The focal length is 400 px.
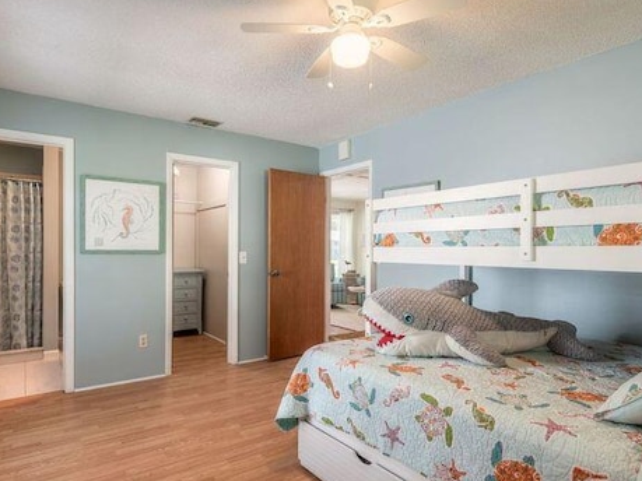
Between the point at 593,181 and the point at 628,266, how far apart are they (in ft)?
1.12

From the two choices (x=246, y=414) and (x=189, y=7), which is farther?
(x=246, y=414)

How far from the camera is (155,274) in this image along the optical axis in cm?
357

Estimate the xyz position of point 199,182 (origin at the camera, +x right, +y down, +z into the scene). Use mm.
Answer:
(-1751, -828, 5658)

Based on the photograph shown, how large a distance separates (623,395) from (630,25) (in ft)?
6.57

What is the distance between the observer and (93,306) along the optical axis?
3.25 metres

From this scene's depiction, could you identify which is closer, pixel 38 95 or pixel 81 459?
pixel 81 459

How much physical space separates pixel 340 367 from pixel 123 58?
7.37ft

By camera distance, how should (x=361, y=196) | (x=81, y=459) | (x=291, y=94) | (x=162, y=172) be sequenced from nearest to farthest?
(x=81, y=459) → (x=291, y=94) → (x=162, y=172) → (x=361, y=196)

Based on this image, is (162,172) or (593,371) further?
(162,172)

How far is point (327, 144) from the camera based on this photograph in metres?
4.51

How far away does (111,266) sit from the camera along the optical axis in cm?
335

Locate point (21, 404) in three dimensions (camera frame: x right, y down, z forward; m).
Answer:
(-2.24, 1.23, 2.88)

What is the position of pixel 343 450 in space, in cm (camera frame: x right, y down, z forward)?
(10, 100, 186)

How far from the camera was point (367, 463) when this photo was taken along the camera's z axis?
174 cm

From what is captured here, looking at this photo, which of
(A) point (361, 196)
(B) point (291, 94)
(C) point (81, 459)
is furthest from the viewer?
(A) point (361, 196)

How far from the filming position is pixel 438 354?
190 cm

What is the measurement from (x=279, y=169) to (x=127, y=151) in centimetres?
148

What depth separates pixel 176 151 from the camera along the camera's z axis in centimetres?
371

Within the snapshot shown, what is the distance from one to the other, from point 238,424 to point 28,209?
334 centimetres

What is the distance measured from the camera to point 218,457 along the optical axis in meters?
2.19

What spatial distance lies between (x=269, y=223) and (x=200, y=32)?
217 centimetres

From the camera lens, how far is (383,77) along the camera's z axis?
2.76 metres
